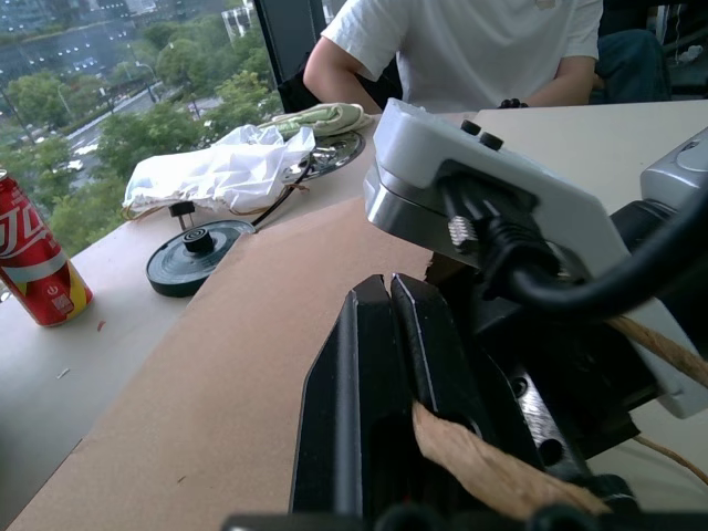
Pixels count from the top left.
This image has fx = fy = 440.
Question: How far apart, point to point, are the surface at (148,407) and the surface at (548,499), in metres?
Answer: 0.157

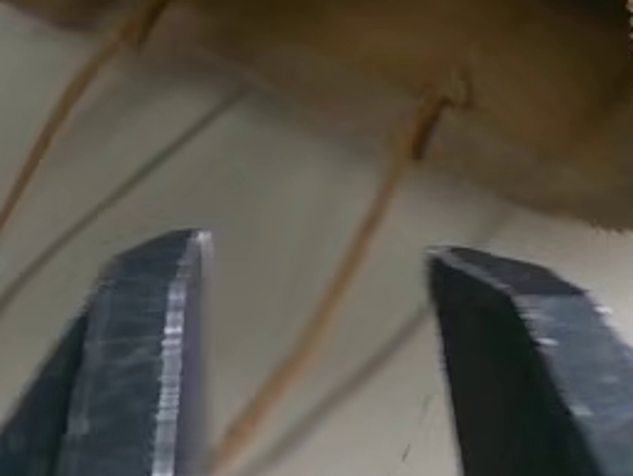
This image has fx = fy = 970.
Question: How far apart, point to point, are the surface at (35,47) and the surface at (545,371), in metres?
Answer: 0.204

